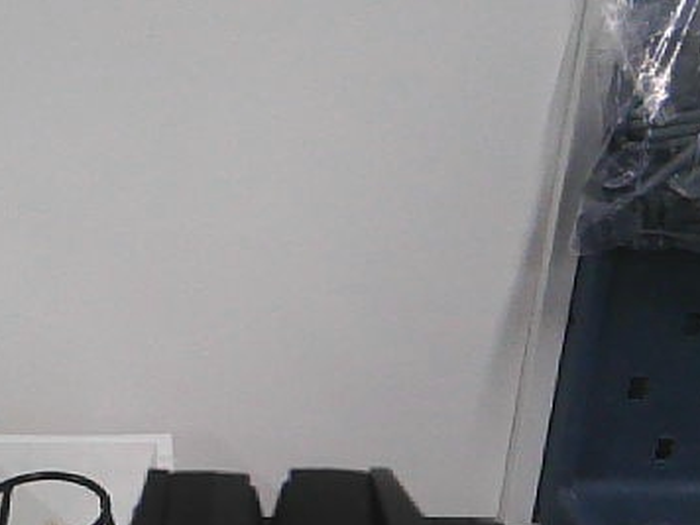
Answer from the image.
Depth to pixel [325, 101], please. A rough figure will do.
0.72 metres.

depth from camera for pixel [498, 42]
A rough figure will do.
0.73 metres.

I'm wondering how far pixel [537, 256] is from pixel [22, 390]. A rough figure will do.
0.42 metres.

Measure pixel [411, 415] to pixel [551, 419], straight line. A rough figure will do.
0.11 metres.

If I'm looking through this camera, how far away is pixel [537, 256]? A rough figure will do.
0.79 metres.

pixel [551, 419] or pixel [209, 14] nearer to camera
Pixel [209, 14].

